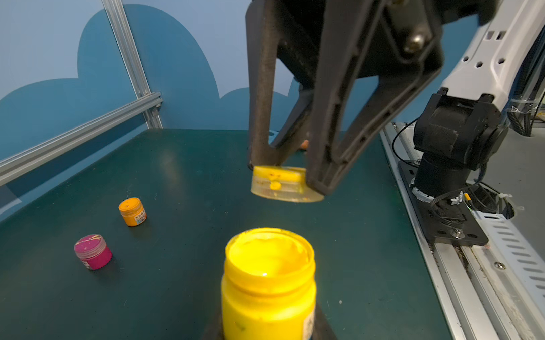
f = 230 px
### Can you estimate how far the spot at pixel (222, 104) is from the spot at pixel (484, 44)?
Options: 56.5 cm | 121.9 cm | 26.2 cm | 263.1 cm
56.5 cm

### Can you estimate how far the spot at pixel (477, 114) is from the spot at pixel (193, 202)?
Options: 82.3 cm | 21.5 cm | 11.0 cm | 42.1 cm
42.1 cm

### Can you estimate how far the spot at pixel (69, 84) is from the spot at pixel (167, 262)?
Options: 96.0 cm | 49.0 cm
49.0 cm

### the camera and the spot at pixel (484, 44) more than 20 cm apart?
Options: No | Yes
Yes

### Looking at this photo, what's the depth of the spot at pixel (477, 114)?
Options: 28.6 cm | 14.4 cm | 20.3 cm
28.6 cm

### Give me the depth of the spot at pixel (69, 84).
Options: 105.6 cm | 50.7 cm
50.7 cm

